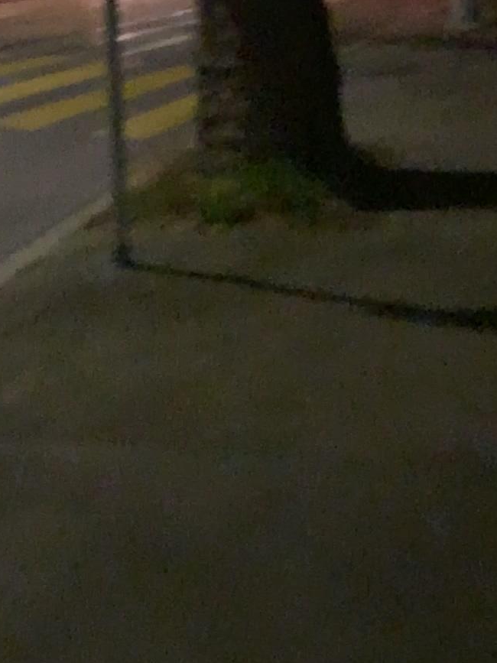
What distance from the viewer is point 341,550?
129 inches

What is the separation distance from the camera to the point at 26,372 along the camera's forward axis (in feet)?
15.5

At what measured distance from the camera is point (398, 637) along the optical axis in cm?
288

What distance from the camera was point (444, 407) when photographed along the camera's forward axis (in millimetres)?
4203

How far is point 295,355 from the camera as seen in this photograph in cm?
478

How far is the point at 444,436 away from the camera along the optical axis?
3964mm

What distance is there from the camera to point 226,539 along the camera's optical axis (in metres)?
3.37

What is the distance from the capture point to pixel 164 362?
188 inches

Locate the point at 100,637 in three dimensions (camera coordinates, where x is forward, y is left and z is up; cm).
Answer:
(295, 34, -70)

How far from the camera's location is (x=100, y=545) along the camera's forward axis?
3372 millimetres
